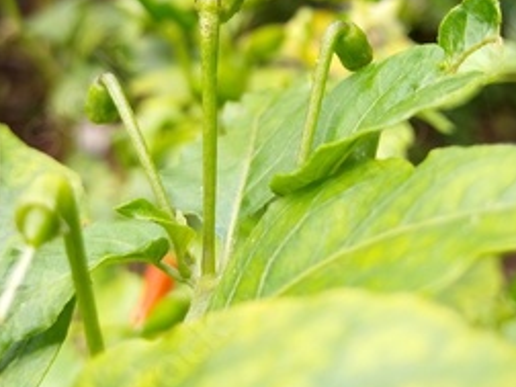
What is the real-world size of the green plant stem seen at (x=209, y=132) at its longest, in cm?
Roughly 2.2 cm.
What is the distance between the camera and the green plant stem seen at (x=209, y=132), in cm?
Roughly 12.6 cm.
